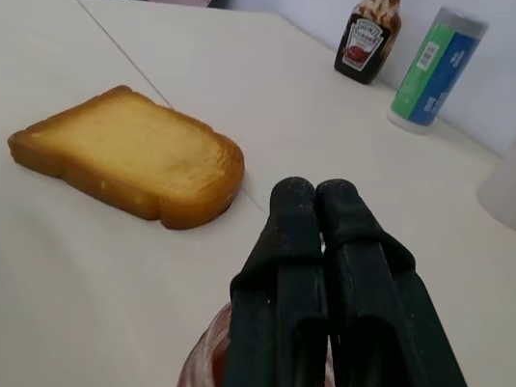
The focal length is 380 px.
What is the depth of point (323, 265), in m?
0.07
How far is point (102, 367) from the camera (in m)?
0.16
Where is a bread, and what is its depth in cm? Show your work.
Location: (129, 151)
Endpoints: (53, 116), (234, 197)
Size in the image = √((234 − 53)² + (197 − 116)²) = 198 px
Real size ≈ 13.6 cm
Distance = focal length × real size / size in the image = 380 × 13.6 / 198 = 26.1 cm
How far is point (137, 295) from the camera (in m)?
0.20
